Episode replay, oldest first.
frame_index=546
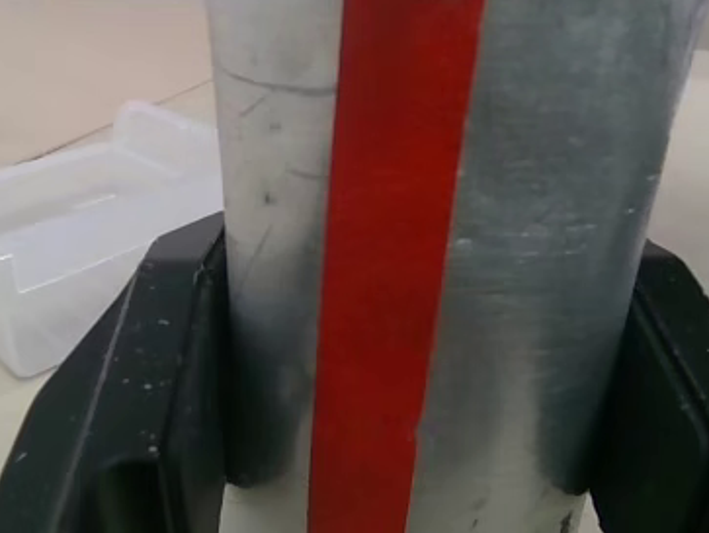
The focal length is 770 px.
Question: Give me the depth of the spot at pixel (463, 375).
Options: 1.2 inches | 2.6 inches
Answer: 2.6 inches

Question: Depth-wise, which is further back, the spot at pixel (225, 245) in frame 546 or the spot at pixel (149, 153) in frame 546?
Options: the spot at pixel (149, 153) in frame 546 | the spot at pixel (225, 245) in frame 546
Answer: the spot at pixel (149, 153) in frame 546

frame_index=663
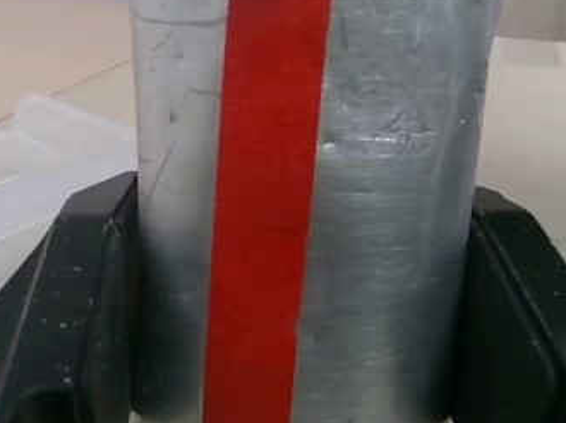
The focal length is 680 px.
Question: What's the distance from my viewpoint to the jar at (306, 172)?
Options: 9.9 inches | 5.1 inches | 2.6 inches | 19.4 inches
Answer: 2.6 inches

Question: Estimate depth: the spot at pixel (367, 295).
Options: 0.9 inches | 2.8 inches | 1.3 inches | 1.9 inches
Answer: 2.8 inches

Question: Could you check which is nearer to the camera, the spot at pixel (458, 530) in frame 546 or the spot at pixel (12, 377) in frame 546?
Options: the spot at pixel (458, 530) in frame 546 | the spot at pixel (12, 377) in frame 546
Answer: the spot at pixel (458, 530) in frame 546

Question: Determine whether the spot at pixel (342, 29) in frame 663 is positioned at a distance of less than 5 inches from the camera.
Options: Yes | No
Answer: Yes

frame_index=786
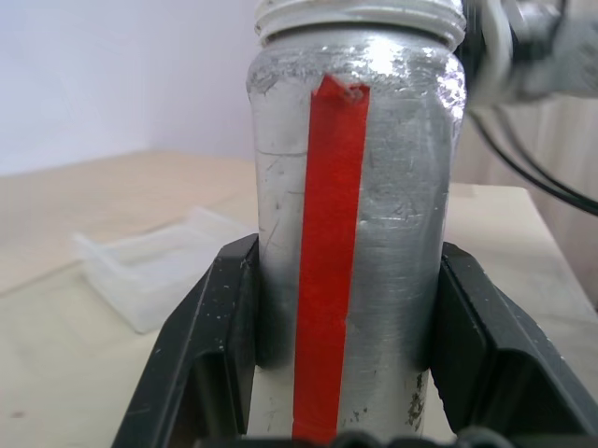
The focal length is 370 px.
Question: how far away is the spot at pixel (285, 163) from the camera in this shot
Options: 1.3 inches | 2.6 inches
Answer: 2.6 inches

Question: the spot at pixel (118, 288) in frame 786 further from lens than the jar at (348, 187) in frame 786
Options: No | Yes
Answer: Yes

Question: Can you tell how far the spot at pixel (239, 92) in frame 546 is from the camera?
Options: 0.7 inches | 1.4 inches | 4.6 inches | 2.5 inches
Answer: 2.5 inches

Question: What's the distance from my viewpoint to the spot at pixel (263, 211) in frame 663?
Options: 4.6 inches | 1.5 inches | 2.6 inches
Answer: 2.6 inches

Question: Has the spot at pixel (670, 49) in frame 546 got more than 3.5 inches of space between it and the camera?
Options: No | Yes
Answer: No

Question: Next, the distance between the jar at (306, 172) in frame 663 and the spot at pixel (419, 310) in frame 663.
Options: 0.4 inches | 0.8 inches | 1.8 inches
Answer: 0.8 inches

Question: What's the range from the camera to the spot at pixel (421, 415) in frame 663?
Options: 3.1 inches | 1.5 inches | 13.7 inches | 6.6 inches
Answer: 3.1 inches

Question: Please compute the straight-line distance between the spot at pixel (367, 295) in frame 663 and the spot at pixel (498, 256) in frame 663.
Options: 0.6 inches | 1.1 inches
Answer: 0.6 inches

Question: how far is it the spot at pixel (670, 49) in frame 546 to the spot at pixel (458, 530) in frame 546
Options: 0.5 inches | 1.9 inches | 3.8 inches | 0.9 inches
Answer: 1.9 inches

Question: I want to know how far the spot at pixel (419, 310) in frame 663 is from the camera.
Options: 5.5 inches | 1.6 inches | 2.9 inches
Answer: 2.9 inches

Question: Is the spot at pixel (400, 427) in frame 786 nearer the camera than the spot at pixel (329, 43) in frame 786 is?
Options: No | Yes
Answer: No

